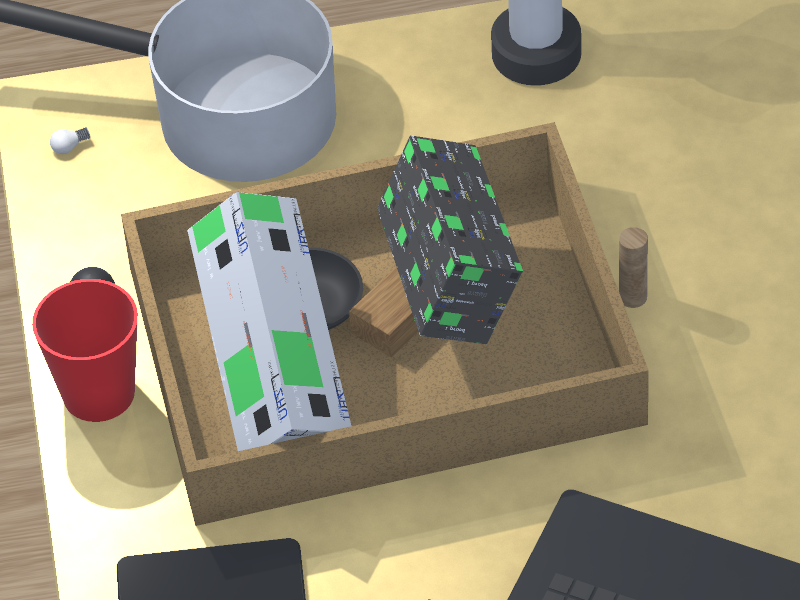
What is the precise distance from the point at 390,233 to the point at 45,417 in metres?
0.34

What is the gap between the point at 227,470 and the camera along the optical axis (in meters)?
2.83

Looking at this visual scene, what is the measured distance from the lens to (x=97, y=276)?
3007 mm

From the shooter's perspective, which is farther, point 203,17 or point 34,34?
point 34,34

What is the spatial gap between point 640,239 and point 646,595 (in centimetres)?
33.8

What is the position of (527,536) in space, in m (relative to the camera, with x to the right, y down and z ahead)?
(0.108, 0.199, 2.852)

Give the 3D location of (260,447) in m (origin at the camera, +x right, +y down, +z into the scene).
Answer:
(-0.117, 0.124, 2.832)

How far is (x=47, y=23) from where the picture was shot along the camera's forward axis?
3.12 metres

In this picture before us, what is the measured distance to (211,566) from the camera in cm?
283.7

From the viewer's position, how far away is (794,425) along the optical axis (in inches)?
114.73

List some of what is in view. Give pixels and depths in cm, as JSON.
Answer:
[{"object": "box", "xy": [267, 321], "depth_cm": 285.2}]

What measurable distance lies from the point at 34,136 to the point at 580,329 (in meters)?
0.57

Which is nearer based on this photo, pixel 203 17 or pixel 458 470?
pixel 458 470

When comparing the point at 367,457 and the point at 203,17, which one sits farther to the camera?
the point at 203,17

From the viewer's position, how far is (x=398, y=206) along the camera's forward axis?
2.98 m

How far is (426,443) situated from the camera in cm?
286.7

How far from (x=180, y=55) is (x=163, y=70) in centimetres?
3.2

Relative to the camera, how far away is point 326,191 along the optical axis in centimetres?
303.6
